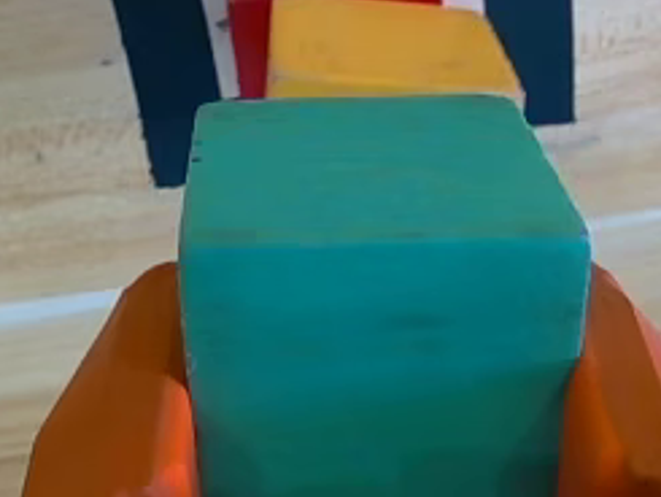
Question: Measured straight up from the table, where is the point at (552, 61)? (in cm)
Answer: Relative to the table, the height of the point at (552, 61) is 0.0 cm.

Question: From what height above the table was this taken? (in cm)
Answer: The lens's height over the table is 22.9 cm.

